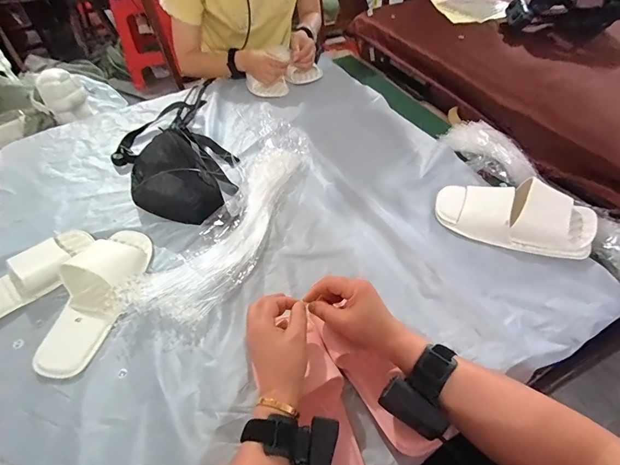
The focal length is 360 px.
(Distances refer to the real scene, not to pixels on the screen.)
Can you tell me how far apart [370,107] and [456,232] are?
405mm

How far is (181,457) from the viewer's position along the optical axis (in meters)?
0.421

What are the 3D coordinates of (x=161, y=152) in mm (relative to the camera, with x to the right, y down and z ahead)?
(-294, -158, 709)

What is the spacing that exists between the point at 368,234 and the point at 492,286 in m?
0.201

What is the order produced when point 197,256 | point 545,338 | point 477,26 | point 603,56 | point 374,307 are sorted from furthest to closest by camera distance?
point 477,26 > point 603,56 > point 197,256 > point 545,338 > point 374,307

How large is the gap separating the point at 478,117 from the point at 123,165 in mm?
782

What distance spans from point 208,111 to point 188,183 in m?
0.305

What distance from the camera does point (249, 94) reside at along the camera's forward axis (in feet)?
3.077

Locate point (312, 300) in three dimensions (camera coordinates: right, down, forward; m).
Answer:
(0.003, 0.086, 0.459)

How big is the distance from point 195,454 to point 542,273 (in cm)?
53.9

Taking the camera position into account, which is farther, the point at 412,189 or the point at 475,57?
the point at 475,57

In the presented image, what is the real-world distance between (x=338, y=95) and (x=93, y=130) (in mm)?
606

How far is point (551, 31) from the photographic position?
878 mm

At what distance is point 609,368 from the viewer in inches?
43.92

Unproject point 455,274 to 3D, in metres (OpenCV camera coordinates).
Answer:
(0.220, 0.063, 0.546)

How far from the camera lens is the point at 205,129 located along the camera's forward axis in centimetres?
83.6

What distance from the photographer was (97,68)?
2.338 meters

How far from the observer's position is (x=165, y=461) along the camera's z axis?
0.419m

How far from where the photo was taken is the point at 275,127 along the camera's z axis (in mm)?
778

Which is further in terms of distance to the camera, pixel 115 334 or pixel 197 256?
pixel 197 256

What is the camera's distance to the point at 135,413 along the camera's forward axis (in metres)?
0.454

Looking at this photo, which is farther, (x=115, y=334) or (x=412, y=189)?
(x=412, y=189)

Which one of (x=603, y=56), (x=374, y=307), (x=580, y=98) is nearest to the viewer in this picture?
(x=374, y=307)
